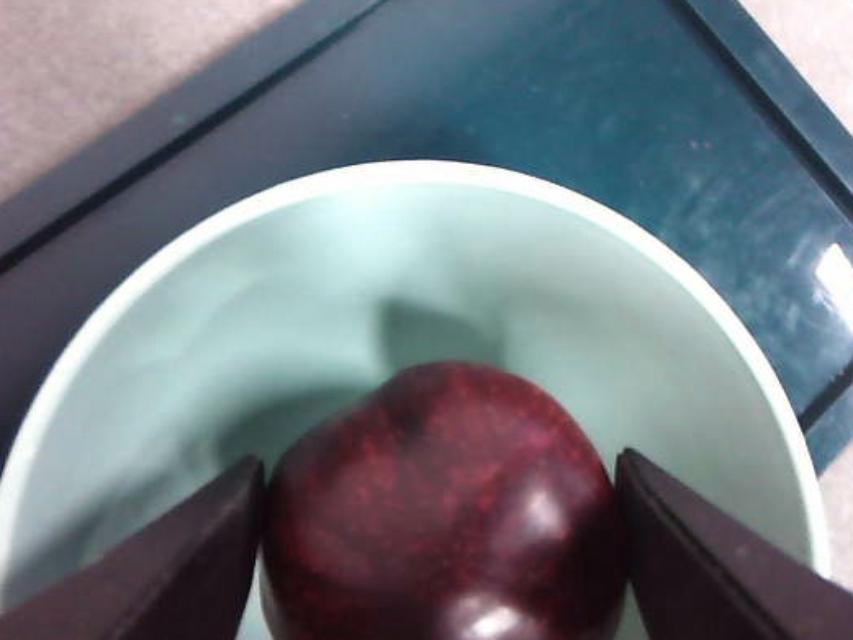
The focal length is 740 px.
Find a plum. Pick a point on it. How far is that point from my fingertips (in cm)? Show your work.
Where the fingertips would meet: pixel (448, 474), depth ≈ 12.3 cm
Plum: pixel (446, 534), depth ≈ 9.5 cm
Ahead = object depth - fingertip depth = 9.5 - 12.3 = -2.8 cm
Right of the fingertips ≈ -0.1 cm
Down from the fingertips ≈ 0.1 cm
Distance = √(ahead² + right² + down²) = √((-2.8)² + (-0.1)² + 0.1²) = 2.8 cm
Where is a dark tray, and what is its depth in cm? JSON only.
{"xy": [642, 82], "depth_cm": 19.0}
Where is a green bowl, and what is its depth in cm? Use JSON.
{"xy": [153, 328], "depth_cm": 11.4}
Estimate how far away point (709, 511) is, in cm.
9.8
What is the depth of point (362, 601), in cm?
9.4
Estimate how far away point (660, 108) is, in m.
0.189
